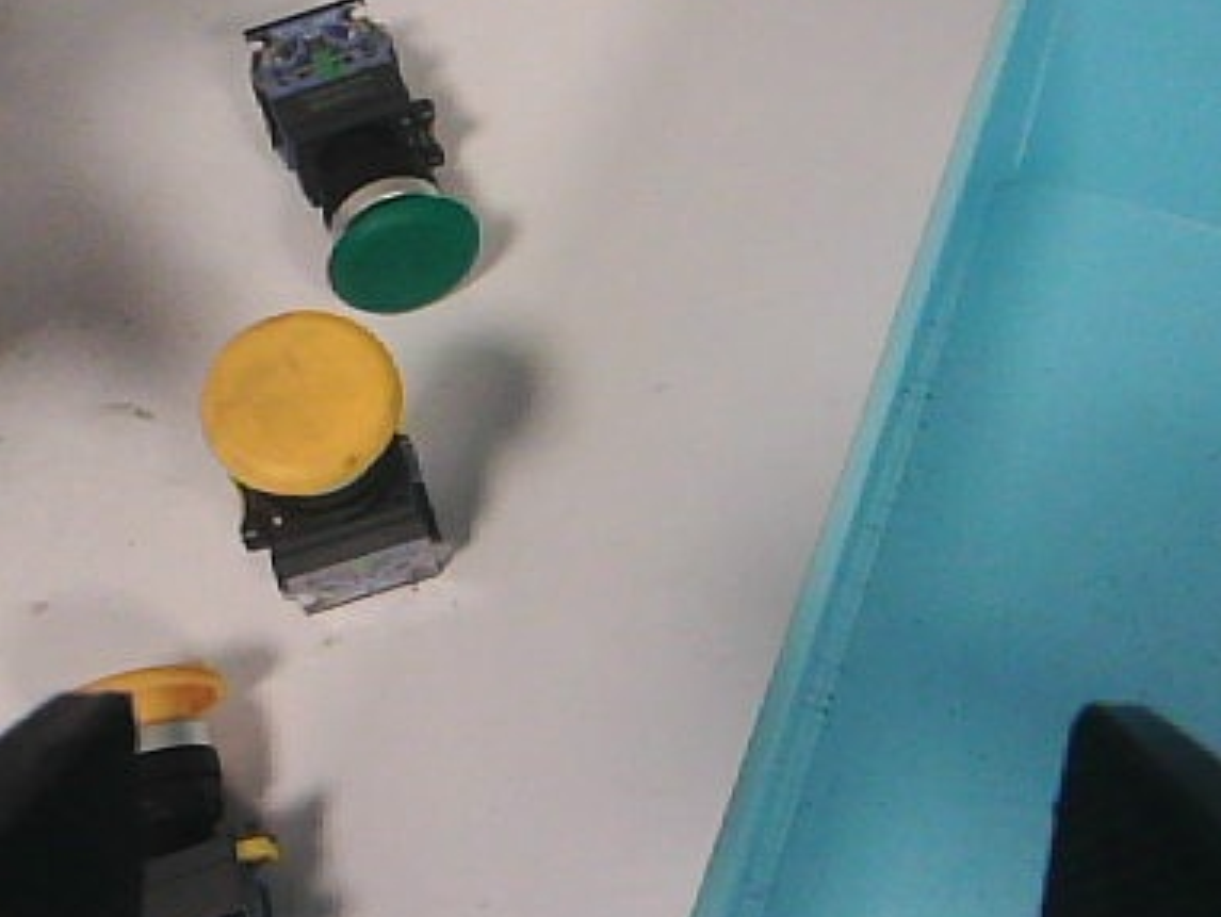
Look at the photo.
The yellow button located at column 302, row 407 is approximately 38 mm in width.
